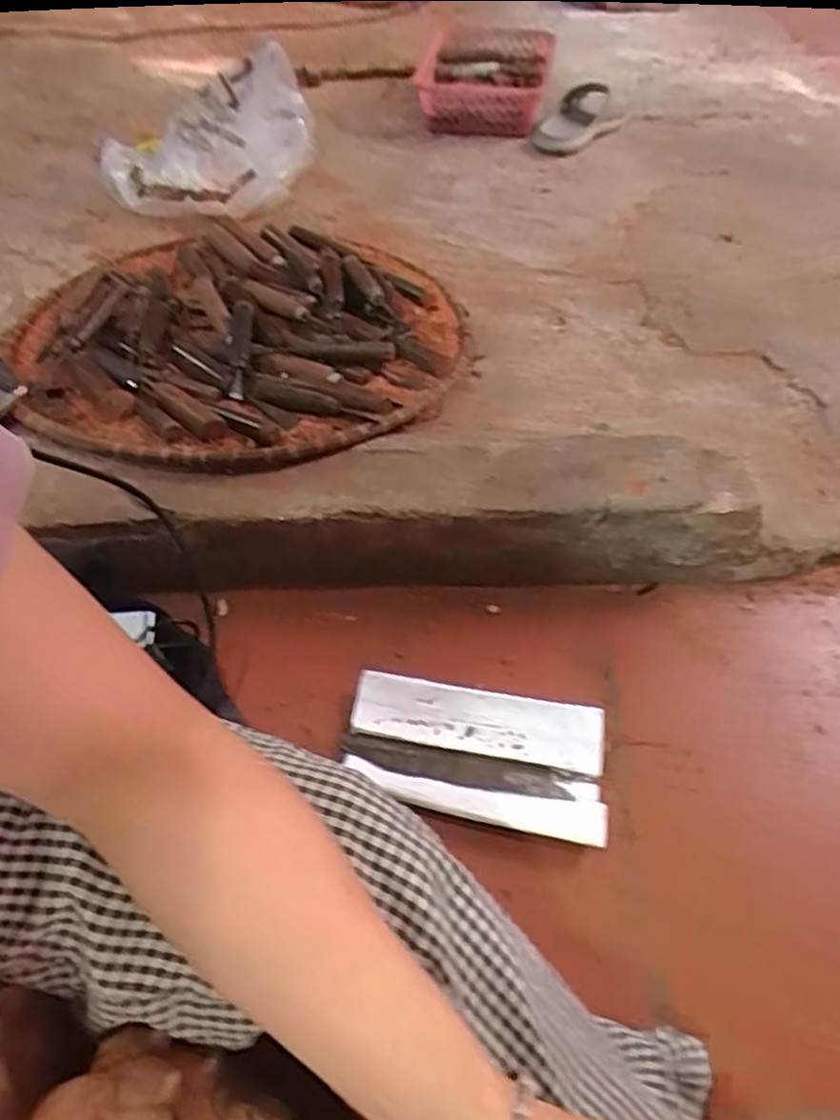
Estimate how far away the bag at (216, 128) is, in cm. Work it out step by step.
Edges: (123, 205), (304, 97)
Actual size ≈ 28.9 cm
Size in the image = √((304 - 123)² + (205 - 97)²) = 211 px
Focal length ≈ 740 px
Distance = focal length × actual size / size in the image = 740 × 28.9 / 211 = 101.4 cm
